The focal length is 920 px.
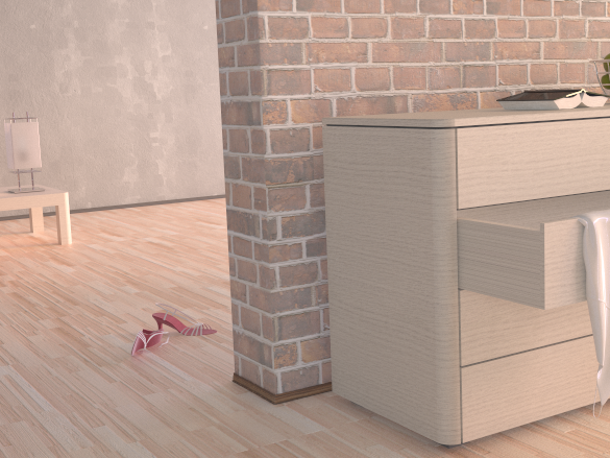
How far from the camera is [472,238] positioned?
160 cm

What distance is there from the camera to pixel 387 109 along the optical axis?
6.82 feet

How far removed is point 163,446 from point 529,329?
0.74 meters

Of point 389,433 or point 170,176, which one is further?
point 170,176

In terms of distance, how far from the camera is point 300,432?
1.84m

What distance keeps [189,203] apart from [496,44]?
3666 millimetres

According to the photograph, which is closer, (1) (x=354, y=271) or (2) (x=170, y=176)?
(1) (x=354, y=271)

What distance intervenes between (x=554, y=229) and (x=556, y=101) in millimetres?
477

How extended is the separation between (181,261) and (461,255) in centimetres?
227

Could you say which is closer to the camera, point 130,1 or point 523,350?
point 523,350

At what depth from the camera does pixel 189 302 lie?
119 inches

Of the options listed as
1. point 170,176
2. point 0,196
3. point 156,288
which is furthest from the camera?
point 170,176

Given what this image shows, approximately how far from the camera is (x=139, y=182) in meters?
5.64

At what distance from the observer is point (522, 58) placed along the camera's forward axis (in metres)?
2.27

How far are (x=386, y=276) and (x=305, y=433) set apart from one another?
351 mm

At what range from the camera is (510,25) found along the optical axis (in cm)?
224

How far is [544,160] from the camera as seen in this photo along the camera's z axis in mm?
1719

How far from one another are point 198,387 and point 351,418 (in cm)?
42

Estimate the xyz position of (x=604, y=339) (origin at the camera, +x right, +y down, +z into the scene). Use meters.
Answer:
(0.49, 0.18, 1.51)

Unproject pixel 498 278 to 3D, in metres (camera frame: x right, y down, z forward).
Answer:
(0.33, 0.08, 1.55)

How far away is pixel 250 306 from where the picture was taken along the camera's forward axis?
2.07 meters

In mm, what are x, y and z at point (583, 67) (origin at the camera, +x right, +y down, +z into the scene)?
(727, -422, 2379)

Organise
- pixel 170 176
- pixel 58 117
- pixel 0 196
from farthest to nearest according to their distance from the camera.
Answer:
pixel 170 176 → pixel 58 117 → pixel 0 196
